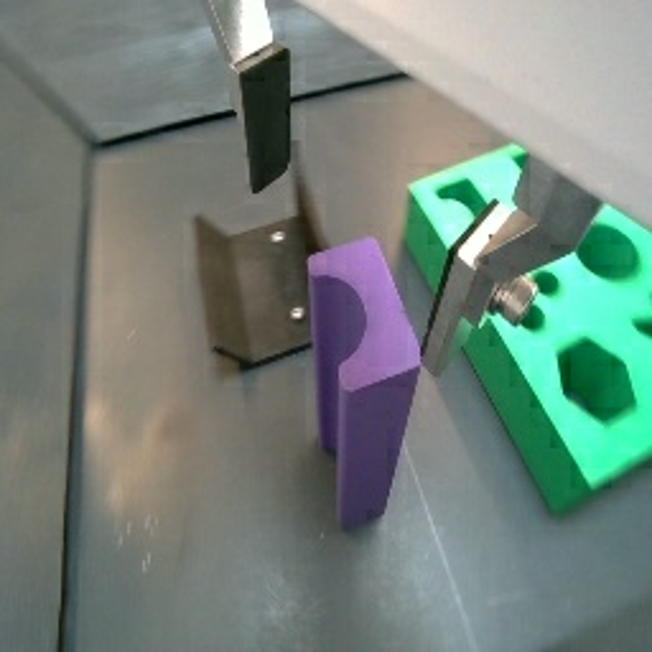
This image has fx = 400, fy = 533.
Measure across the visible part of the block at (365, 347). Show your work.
True span ≈ 15.1 cm
Edge pixels: (358, 243), (378, 515)
Apparent span = sqrt((378 - 358)^2 + (515 - 243)^2) = 273 px
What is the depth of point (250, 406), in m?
0.326
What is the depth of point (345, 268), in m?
0.189
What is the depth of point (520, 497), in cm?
28.8
